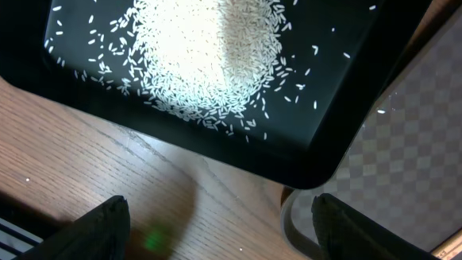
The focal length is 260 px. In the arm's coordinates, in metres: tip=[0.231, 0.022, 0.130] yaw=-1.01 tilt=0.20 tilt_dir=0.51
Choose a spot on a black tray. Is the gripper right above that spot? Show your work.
Black tray: pixel (297, 157)
Where the gripper would land: (216, 116)
Gap right in the image: about 0.075 m
Gap up in the image: about -0.039 m
Image right, in the arm's axes = (cos(yaw), sin(yaw)) = (cos(-1.01), sin(-1.01)) = (0.532, -0.847)
Image up, in the arm's axes = (-sin(yaw), cos(yaw)) = (0.847, 0.532)
Move = gap right * image right + gap up * image up = 0.075 * (0.532, -0.847) + (-0.039) * (0.847, 0.532) = (0.007, -0.084) m
Goal = tip + move = (0.231, 0.022) + (0.007, -0.084) = (0.238, -0.062) m
Length of the move = sqrt(0.007^2 + (-0.084)^2) = 0.084 m
Lined up (within 0.02 m)? 0.084 >= 0.02, so no
